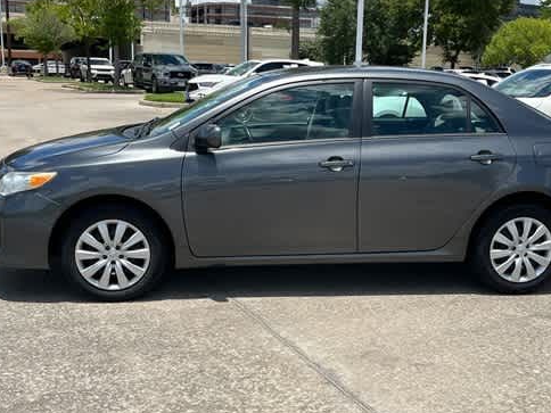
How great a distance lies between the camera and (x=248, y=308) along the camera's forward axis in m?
5.25

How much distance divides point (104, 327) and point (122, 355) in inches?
20.1

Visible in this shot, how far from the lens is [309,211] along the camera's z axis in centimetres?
530

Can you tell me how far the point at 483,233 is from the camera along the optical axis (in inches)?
218

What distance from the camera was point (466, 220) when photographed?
5.47 metres

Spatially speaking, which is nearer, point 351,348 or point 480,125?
point 351,348

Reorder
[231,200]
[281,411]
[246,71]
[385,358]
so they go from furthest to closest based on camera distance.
[246,71]
[231,200]
[385,358]
[281,411]

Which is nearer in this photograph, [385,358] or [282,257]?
[385,358]

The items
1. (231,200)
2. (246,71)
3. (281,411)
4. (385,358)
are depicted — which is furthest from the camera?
(246,71)

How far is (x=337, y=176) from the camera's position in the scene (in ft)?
17.3

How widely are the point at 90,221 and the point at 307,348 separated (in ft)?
5.82

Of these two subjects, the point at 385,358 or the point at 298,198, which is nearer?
the point at 385,358

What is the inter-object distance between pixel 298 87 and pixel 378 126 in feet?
2.10

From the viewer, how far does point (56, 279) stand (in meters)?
5.91

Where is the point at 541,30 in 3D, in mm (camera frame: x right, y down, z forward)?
(17905, -11888, 50465)

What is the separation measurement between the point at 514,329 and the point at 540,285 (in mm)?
882

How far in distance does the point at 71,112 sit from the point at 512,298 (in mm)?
19484

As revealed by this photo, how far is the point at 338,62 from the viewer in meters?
62.0

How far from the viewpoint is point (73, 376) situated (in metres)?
4.12

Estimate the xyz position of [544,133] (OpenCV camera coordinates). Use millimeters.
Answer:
(1997, -541, 5554)

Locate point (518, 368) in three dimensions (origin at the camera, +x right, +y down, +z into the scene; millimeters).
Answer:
(1395, 928, 4296)

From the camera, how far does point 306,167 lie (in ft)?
17.3

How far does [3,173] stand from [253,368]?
7.83 feet
